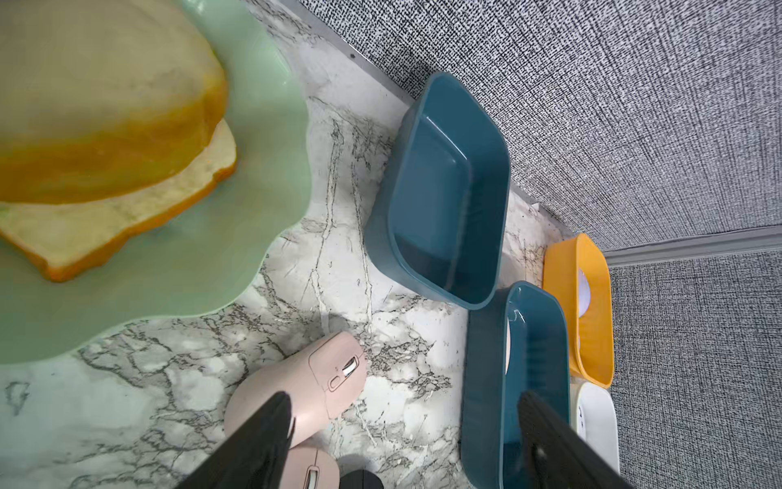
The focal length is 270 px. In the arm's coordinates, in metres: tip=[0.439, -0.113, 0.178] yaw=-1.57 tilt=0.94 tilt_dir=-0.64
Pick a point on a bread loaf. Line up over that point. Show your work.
Bread loaf: pixel (106, 106)
Going straight down, the gripper lands at: (270, 356)
Error right in the picture ~ -0.101 m
Error up in the picture ~ 0.113 m
Picture right, in the arm's axes = (cos(yaw), sin(yaw)) = (cos(-1.57), sin(-1.57)) = (0.001, -1.000)
Picture up, in the arm's axes = (-sin(yaw), cos(yaw)) = (1.000, 0.001)
Move = error right * picture right + error up * picture up = -0.101 * (0.001, -1.000) + 0.113 * (1.000, 0.001) = (0.113, 0.101) m
Target = tip + move = (0.439, -0.113) + (0.113, 0.101) = (0.552, -0.012) m
Distance to move = sqrt(0.113**2 + 0.101**2) = 0.152 m
Already lined up (within 0.02 m)? 0.152 >= 0.02, so no
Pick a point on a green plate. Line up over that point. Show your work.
Green plate: pixel (236, 236)
Going straight down, the gripper lands at: (270, 356)
Error right in the picture ~ -0.039 m
Error up in the picture ~ 0.078 m
Picture right, in the arm's axes = (cos(yaw), sin(yaw)) = (cos(-1.57), sin(-1.57)) = (0.001, -1.000)
Picture up, in the arm's axes = (-sin(yaw), cos(yaw)) = (1.000, 0.001)
Move = error right * picture right + error up * picture up = -0.039 * (0.001, -1.000) + 0.078 * (1.000, 0.001) = (0.078, 0.039) m
Target = tip + move = (0.439, -0.113) + (0.078, 0.039) = (0.517, -0.074) m
Distance to move = sqrt(0.078**2 + 0.039**2) = 0.087 m
Already lined up (within 0.02 m)? 0.087 >= 0.02, so no
